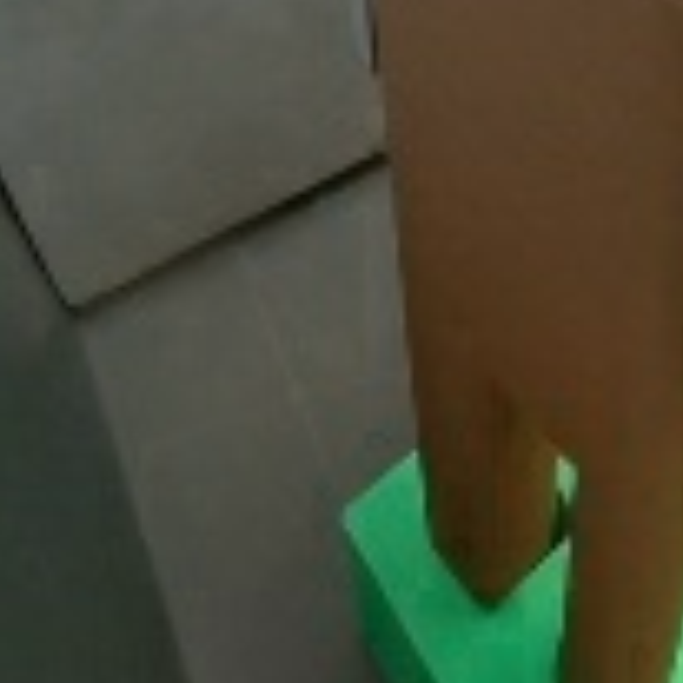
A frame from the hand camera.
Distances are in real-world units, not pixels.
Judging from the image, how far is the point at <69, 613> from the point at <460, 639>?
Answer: 89 mm
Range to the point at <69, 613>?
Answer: 248 mm
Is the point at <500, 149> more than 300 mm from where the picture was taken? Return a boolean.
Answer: false
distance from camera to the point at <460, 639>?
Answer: 235 mm
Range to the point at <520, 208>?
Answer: 146 mm
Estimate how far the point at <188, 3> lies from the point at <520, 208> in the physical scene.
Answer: 223 mm
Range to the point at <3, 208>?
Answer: 338 mm
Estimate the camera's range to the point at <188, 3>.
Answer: 346 mm
